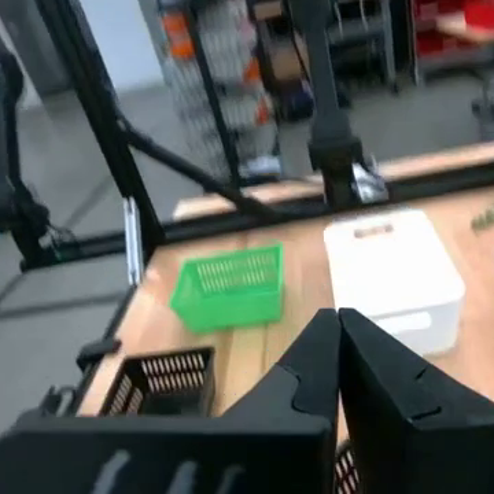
Input: Starting from the current fingertip position, how should the arm move in the gripper frame to reach the black slotted plastic basket located at (163, 382)?
Output: Left: 15.8 centimeters; down: 26.4 centimeters; forward: 32.4 centimeters.
